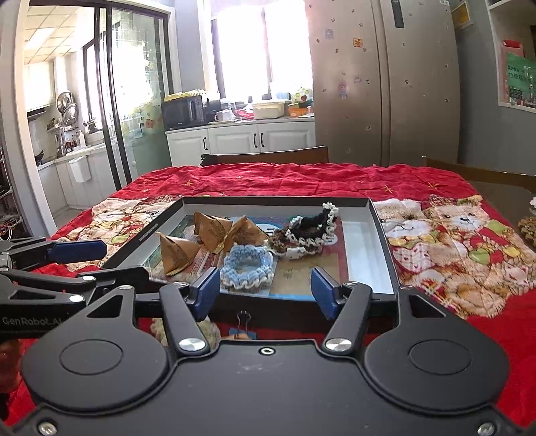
1. Which border of the image, left or right, is farther from the black-rimmed tray located at (376, 223)? Format: JSON
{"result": "left"}
2. Of the two sideways gaps around the black-rimmed tray located at (376, 223), is the gap to the left border the smaller one? Format: JSON
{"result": "no"}
